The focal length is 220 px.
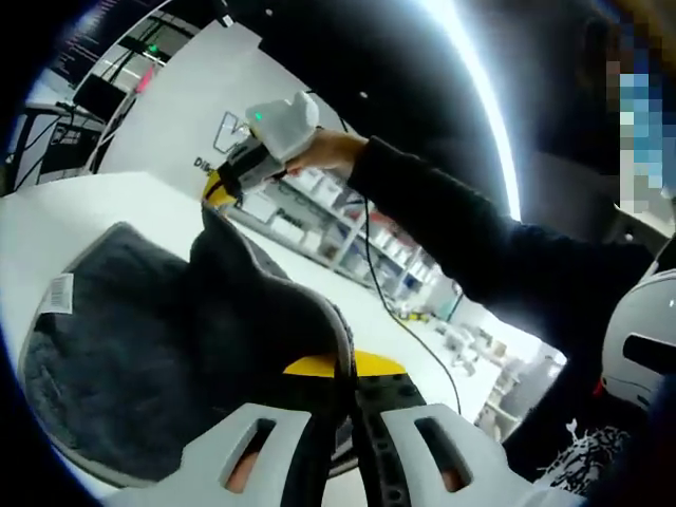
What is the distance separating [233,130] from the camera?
84.26 inches

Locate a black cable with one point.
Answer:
(406, 327)

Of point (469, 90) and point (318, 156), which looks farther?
point (469, 90)

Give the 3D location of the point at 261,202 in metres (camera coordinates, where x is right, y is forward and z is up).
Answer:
(-0.892, 2.329, 0.560)

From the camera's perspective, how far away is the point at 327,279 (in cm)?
107.4

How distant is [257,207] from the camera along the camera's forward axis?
2331 mm

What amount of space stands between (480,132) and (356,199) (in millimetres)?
2133

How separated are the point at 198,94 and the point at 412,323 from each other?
10.004 feet

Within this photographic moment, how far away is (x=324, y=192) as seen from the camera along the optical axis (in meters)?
2.46

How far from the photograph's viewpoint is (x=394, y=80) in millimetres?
1917

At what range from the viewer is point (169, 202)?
1.786ft

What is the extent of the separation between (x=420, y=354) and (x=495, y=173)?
3.02 m

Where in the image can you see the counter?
[63, 211]

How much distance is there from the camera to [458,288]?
80.71 inches

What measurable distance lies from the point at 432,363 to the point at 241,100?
9.813 feet

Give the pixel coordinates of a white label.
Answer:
(58, 294)

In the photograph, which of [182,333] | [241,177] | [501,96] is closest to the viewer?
[182,333]

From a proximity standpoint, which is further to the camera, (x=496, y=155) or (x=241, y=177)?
(x=496, y=155)

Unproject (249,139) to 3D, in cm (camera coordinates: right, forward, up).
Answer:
(-12.6, 25.9, 15.4)

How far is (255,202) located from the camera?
2.29 metres
